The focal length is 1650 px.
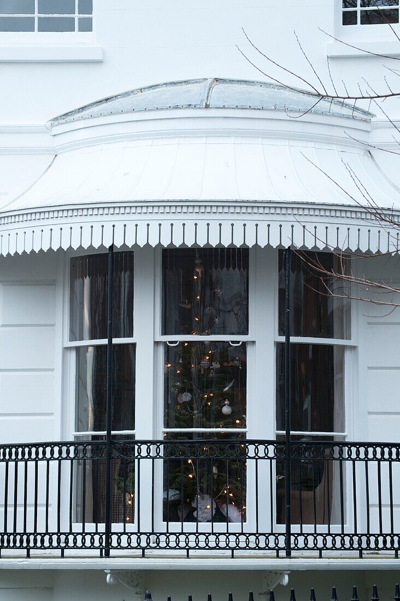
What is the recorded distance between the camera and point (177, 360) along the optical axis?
48.8 feet

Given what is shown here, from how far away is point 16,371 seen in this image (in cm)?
1614

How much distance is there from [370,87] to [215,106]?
2458 mm

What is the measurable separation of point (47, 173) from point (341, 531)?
16.1ft

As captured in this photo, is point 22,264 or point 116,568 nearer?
point 116,568

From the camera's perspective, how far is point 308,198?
45.8ft

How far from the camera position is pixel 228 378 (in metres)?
14.7

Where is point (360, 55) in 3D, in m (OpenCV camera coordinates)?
(1.68, -2.55, 17.16)

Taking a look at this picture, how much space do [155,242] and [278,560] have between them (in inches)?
109

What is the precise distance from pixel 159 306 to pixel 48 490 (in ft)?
6.48

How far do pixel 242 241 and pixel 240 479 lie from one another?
2199 mm

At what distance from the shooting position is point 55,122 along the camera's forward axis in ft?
54.2

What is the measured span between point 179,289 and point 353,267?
1.77 m

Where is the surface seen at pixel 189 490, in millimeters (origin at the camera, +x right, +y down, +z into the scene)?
(-88, 1664, 14399)

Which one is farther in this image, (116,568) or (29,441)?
(29,441)

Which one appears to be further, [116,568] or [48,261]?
[48,261]

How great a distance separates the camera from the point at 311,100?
1627 cm

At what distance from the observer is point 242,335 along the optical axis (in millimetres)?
14803

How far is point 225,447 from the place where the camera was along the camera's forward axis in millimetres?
13398

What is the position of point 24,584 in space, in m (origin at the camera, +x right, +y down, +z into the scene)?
(-1.61, 2.62, 15.19)

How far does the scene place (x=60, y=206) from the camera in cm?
1400
